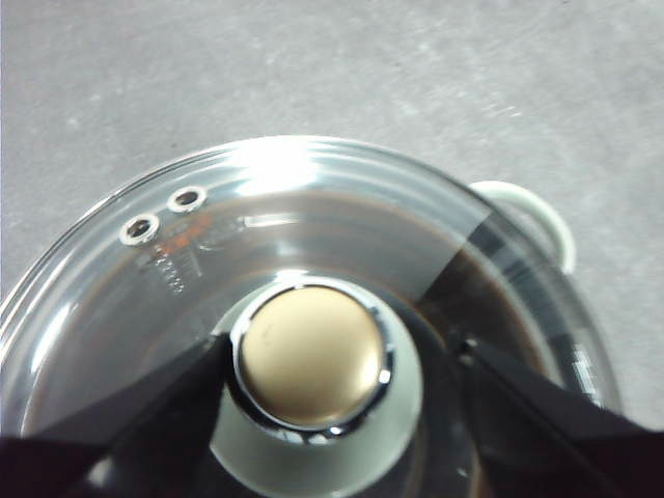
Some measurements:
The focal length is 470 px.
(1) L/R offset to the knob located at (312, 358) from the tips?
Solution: Left by 0.007 m.
